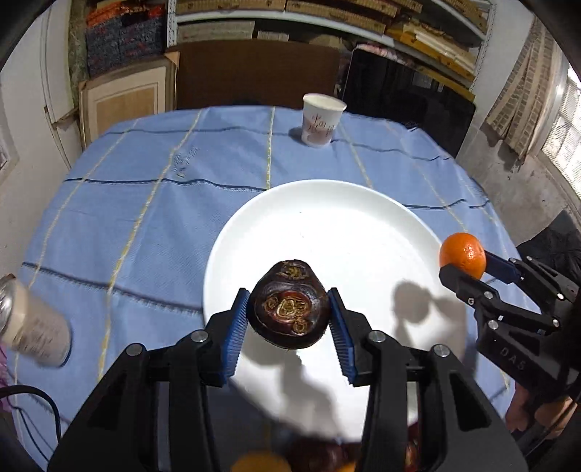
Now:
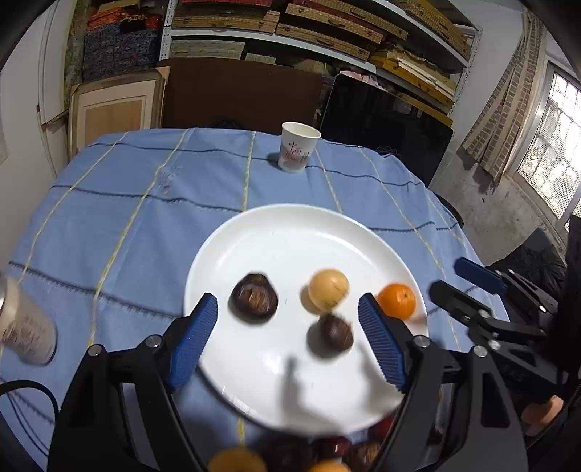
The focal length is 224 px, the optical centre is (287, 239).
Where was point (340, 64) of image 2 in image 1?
[355, 38]
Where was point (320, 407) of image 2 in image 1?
[354, 405]
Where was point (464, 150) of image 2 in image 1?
[488, 125]
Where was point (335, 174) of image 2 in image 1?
[362, 148]
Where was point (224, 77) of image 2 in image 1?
[237, 58]
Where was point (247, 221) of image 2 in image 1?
[272, 200]
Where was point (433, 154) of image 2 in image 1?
[456, 129]
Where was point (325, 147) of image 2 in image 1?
[349, 120]
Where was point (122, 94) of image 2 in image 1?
[133, 84]
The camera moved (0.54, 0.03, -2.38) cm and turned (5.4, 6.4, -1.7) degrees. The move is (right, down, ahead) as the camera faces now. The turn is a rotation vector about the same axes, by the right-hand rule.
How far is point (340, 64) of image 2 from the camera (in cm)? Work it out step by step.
In image 1: (355, 38)
Lens distortion: too large to triangulate
Depth ≈ 98.0 cm
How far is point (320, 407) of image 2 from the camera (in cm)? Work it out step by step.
In image 1: (354, 405)
Lens distortion: too large to triangulate
Depth ≈ 15.0 cm
